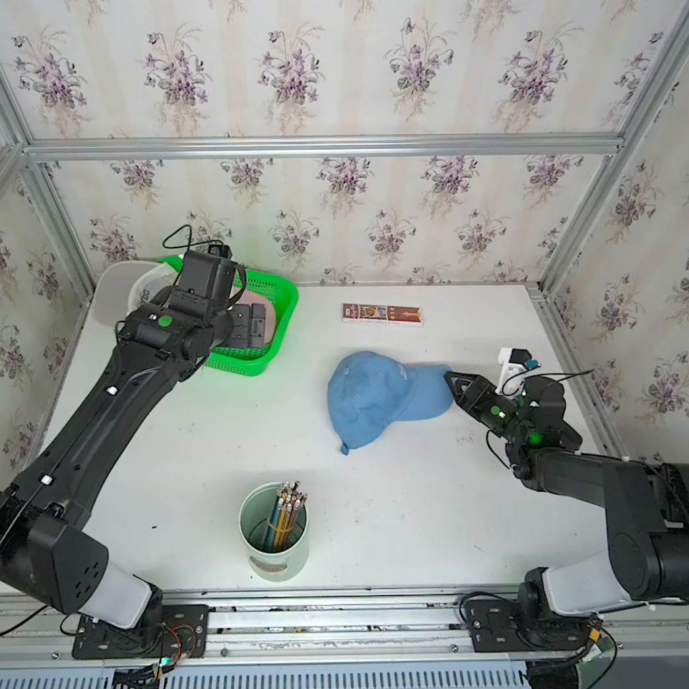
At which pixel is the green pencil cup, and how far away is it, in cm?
(280, 566), 72.6 cm
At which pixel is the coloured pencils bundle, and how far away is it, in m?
(291, 498), 0.699 m
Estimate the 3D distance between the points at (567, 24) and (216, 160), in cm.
69.0
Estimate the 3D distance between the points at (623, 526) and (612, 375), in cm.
68.7
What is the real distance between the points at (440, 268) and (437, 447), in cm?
50.7
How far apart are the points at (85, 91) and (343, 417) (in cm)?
77.6
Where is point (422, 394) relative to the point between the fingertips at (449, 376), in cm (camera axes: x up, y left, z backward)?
-3.4, 5.2, 0.1
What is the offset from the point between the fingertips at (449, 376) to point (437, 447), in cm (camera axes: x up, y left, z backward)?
-13.6, 2.2, -0.1
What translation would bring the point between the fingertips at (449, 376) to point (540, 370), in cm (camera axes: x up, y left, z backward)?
2.0, -12.3, 10.4
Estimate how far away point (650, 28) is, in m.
0.84
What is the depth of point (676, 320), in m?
0.89
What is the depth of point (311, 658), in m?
0.73
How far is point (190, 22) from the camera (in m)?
0.83
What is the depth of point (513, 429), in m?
0.77
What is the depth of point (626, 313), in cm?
101.6
